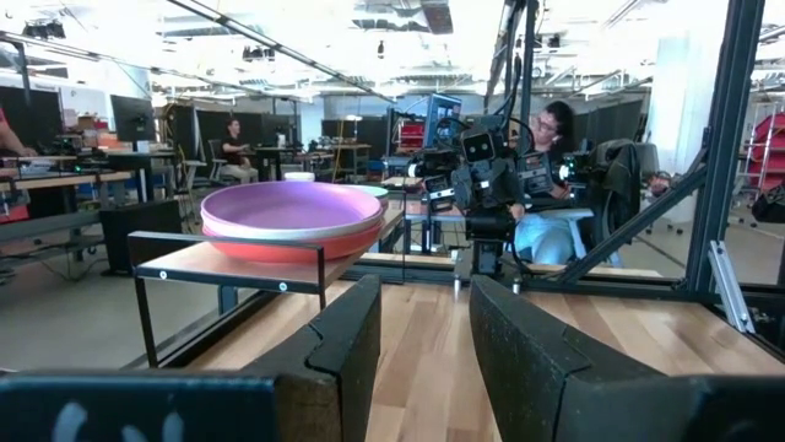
Q1. If the end effector travels 0.8 m straight along where it's pointed, does it stop short of the purple plate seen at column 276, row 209? Yes or no?
A1. no

Q2. The purple plate, left or right of the fingertips, and how much? Give it in m.
A2. 0.155 m to the left

